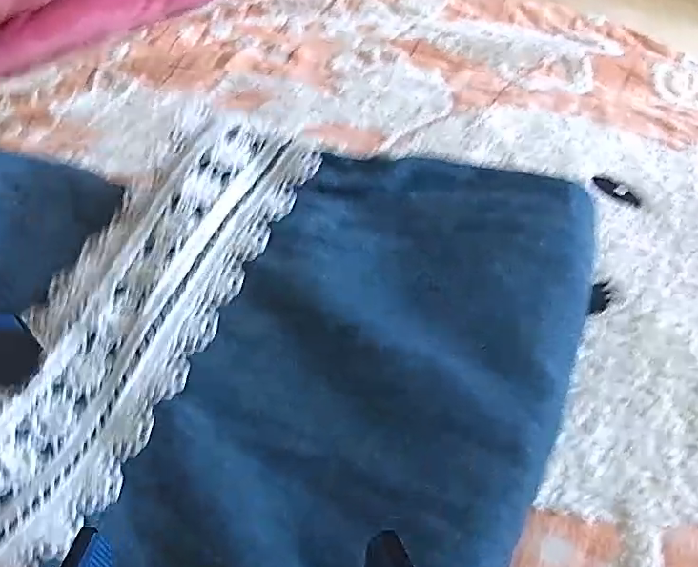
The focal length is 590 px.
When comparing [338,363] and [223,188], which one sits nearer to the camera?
[338,363]

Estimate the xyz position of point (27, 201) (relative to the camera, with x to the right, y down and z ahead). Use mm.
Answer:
(-151, -45, 250)

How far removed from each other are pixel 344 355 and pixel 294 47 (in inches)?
13.58

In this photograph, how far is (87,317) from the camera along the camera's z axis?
183 millimetres

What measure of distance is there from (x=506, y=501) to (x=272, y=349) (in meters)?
0.085

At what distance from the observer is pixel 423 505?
0.491 feet

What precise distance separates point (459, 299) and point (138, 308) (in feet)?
0.346

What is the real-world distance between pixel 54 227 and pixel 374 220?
14.4 cm

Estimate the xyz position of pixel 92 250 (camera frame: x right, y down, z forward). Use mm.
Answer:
(-95, -15, 206)

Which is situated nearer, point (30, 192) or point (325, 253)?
point (325, 253)

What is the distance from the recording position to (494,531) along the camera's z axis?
0.467ft

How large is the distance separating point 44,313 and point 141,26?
634 mm

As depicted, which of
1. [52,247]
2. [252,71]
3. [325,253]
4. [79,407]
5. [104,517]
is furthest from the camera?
[252,71]

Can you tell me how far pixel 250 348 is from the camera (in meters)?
0.182

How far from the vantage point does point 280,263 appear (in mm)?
201

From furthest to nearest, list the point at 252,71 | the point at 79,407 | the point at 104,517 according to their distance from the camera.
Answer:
the point at 252,71, the point at 79,407, the point at 104,517

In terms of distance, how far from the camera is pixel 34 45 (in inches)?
23.41

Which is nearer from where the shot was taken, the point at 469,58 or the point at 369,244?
the point at 369,244

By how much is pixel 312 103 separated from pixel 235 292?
21.2 centimetres

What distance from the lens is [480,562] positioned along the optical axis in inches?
5.37

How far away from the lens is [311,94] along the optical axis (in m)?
0.380

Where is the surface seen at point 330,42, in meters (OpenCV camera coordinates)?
(-0.008, -0.204, 0.465)

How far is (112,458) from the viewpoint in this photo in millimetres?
156
